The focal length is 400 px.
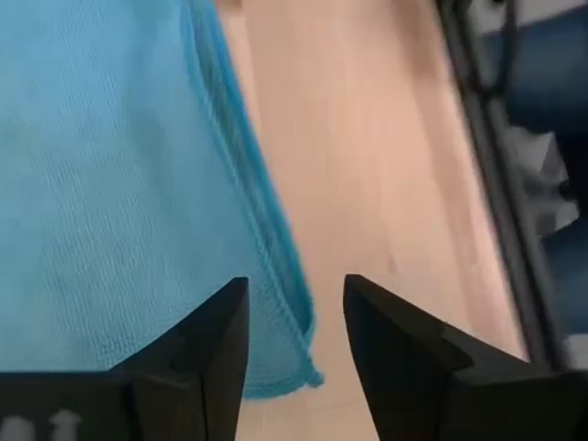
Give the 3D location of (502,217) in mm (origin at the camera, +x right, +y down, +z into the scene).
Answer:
(93, -1, 185)

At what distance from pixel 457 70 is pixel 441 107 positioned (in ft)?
0.08

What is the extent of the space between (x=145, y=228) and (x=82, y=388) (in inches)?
4.64

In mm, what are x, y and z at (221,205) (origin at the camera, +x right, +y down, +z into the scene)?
(-29, -6, 154)

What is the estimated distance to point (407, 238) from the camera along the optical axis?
171mm

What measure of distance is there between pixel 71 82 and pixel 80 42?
1.9 centimetres

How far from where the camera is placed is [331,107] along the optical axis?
17.6cm

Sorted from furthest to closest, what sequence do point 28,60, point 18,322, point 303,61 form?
point 303,61 > point 28,60 > point 18,322

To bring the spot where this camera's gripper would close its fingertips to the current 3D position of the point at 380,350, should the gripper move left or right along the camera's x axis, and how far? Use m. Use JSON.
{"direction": "right", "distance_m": 0.017}

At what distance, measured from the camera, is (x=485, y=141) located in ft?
0.63

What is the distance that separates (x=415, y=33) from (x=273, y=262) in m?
0.13

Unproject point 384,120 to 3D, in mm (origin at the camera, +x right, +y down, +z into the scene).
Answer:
(40, -44, 181)

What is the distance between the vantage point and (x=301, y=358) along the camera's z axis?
0.15 metres

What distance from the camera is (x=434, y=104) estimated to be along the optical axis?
0.19m

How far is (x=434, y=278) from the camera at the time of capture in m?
0.17

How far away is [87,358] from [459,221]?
0.16 metres

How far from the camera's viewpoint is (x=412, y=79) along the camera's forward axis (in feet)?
0.62

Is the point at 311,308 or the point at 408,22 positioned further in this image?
the point at 408,22

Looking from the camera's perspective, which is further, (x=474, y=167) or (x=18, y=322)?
(x=474, y=167)

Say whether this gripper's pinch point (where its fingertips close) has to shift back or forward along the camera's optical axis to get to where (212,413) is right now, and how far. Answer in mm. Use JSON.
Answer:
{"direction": "back", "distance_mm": 49}

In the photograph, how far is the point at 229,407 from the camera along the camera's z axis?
0.07 m

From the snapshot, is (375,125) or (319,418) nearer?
(319,418)

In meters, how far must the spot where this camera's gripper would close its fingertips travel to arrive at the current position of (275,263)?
0.04

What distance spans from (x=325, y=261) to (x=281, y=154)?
1.86 inches

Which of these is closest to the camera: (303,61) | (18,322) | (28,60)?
(18,322)

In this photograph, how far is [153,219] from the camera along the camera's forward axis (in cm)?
14.6

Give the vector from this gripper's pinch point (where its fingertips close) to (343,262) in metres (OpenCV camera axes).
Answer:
(0.019, -0.003, 0.052)
